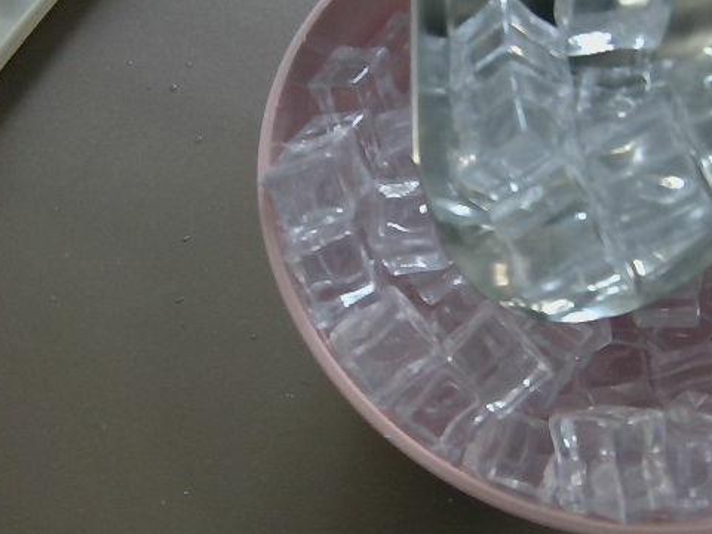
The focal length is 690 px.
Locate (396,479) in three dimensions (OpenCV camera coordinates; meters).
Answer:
(0.015, 0.079, 0.255)

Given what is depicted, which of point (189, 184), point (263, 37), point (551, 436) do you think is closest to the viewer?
point (551, 436)

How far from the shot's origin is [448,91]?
0.642ft

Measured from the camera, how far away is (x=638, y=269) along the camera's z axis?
198mm

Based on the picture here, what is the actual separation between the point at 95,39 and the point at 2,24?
46 millimetres

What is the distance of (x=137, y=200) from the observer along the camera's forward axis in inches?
11.70

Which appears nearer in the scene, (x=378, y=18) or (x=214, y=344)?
(x=378, y=18)

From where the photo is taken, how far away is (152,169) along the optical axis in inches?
11.89

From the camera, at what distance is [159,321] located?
0.279 meters

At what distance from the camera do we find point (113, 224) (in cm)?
29.4

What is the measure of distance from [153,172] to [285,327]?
9.1 cm

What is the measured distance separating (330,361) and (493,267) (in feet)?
0.181

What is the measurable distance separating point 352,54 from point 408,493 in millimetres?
157

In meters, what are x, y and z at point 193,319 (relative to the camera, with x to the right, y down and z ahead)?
(-0.065, 0.021, 0.279)

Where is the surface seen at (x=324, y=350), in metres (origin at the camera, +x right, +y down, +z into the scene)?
(-0.009, 0.023, 0.186)

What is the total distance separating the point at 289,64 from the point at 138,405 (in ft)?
0.464

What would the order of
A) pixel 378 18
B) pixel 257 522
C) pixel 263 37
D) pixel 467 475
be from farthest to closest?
pixel 263 37 > pixel 257 522 > pixel 378 18 > pixel 467 475

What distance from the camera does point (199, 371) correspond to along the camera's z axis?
0.891ft

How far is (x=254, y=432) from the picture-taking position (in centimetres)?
26.3

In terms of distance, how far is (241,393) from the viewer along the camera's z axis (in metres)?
0.268

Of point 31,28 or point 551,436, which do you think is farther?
point 31,28

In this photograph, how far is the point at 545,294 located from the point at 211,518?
0.146m
